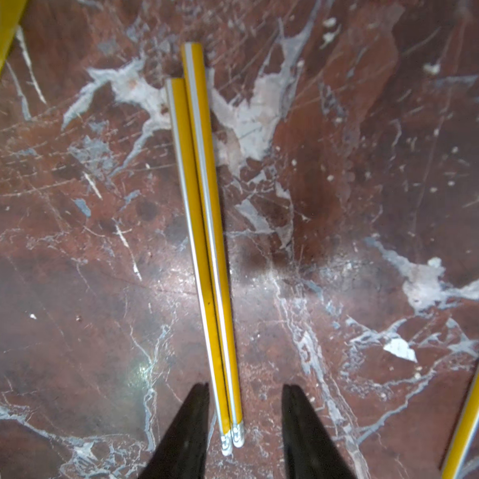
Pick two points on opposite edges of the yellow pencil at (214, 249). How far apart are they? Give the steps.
True size: about 19.4 cm
Endpoints: (191, 43), (236, 446)
Apparent size = sqrt((236 - 191)^2 + (446 - 43)^2) = 406 px
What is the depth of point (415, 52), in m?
0.085
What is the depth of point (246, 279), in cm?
12.4
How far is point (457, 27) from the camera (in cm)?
8.1
